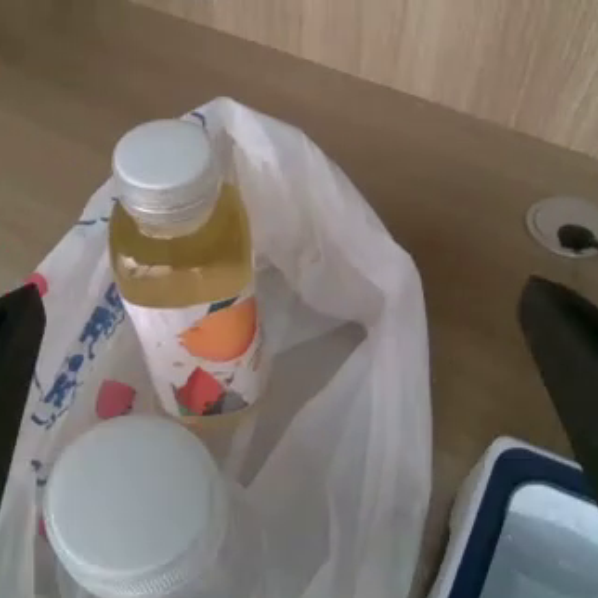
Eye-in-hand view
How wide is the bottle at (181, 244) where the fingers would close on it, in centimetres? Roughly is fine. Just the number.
6
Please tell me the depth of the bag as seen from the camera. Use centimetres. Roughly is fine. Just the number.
32
